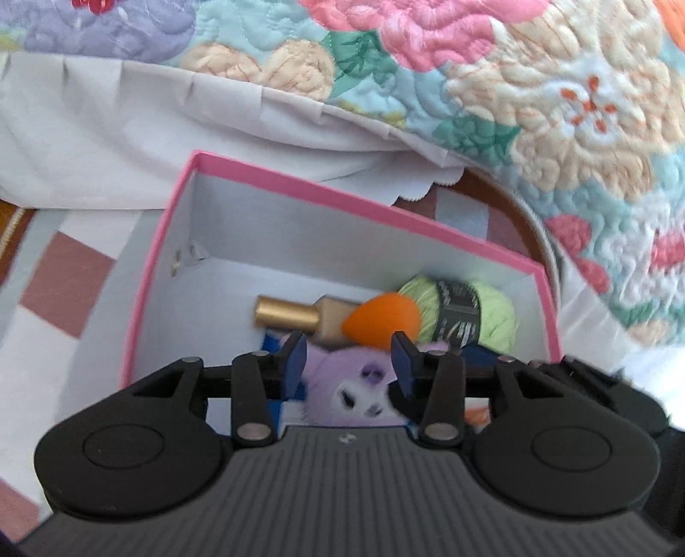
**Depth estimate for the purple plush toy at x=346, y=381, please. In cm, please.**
19.0 centimeters

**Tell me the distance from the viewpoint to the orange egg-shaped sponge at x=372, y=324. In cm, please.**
20.9 centimeters

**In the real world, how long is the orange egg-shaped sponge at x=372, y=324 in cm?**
5.4 centimeters

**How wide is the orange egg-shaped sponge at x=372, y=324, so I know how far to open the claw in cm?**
3.6 centimeters

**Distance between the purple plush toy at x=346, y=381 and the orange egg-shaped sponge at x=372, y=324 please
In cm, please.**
4.2 centimeters

